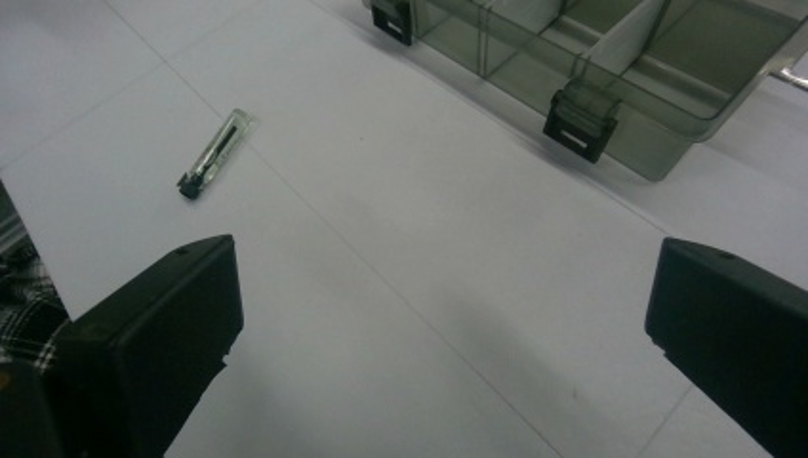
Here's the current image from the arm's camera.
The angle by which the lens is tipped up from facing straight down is 27°.
